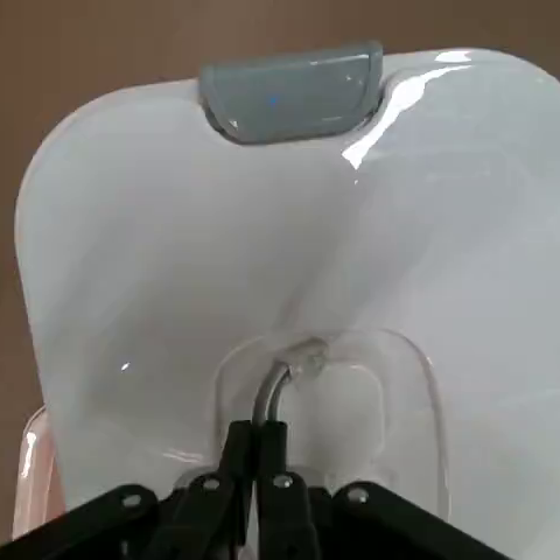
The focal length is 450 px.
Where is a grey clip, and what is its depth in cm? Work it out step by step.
Pixel: (309, 93)
Endpoints: (209, 109), (378, 84)
Size in the image = √((378 − 209)² + (109 − 84)²) = 171 px
Actual size ≈ 5.9 cm
Depth = focal length × actual size / size in the image = 450 × 5.9 / 171 = 15.5 cm
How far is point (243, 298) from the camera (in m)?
0.174
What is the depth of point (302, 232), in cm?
17.1
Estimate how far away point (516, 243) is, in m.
0.175
